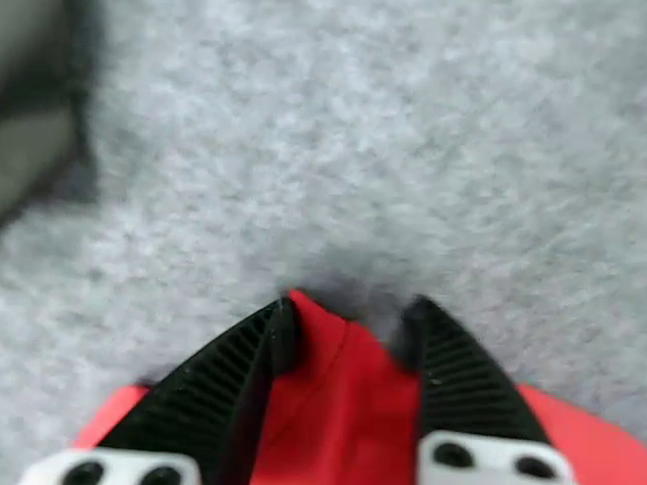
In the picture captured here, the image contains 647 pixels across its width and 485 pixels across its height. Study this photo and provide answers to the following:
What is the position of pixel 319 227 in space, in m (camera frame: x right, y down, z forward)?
(-0.001, -0.004, 0.112)

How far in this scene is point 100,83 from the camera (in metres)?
0.096

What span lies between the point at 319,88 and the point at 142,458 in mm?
77

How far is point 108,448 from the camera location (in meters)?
0.079

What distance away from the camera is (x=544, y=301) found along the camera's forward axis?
0.412ft

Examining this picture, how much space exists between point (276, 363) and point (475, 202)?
0.206 ft

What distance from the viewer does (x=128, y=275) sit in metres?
0.114

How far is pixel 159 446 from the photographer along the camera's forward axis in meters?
0.079

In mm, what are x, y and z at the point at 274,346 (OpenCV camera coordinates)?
(-12, 26, 114)

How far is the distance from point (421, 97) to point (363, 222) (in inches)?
1.22

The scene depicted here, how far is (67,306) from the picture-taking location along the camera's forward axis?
116mm

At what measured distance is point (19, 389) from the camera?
0.122m

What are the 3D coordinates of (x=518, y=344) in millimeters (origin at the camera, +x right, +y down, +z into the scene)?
(54, 28, 131)

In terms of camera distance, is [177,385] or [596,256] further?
[596,256]

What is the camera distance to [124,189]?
4.17 inches

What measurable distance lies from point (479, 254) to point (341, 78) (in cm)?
5.6

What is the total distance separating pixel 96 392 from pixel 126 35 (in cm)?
9.0

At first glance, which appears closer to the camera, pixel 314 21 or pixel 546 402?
pixel 314 21

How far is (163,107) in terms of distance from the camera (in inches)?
3.89

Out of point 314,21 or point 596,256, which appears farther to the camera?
point 596,256
